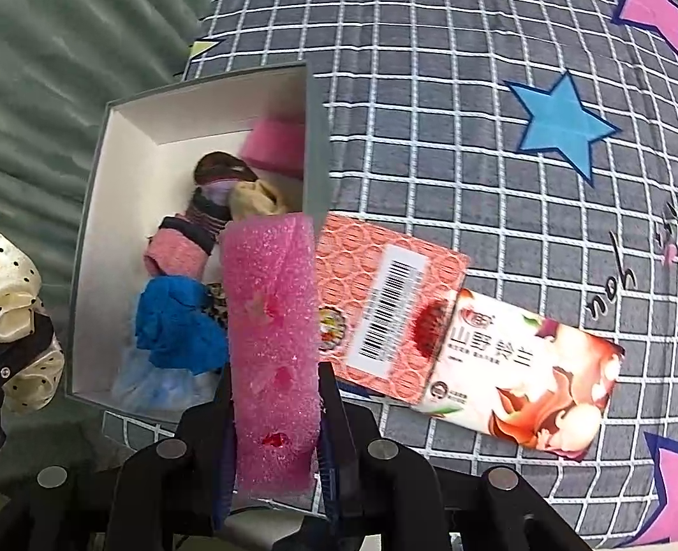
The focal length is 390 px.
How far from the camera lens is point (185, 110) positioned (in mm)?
335

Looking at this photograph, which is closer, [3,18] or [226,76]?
[226,76]

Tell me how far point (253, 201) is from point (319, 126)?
0.307 feet

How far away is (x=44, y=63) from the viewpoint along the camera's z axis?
22.42 inches

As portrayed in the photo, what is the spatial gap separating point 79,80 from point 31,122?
15.7 centimetres

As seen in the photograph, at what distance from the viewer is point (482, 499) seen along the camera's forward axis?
0.218 ft

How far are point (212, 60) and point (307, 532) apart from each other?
67.2 cm

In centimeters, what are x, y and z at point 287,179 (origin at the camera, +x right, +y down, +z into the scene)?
(-4.7, -9.1, 36.3)

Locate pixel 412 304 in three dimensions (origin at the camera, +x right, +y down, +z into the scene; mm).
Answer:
(36, 14, 186)

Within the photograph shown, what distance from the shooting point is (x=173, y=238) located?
1.047 ft

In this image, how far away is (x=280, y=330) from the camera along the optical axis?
0.081 m

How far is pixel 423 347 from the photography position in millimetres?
183

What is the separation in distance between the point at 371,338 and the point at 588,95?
0.372 meters

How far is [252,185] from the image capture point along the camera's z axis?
291 mm

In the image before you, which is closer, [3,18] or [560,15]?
[560,15]

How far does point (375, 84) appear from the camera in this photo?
36.9 centimetres

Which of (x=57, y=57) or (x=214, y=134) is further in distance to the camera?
(x=57, y=57)

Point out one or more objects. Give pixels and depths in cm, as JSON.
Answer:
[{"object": "beige cloth", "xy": [258, 201], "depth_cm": 28.1}, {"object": "box", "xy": [95, 220], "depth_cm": 30.2}, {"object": "pink sponge", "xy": [271, 341], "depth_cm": 8.1}]
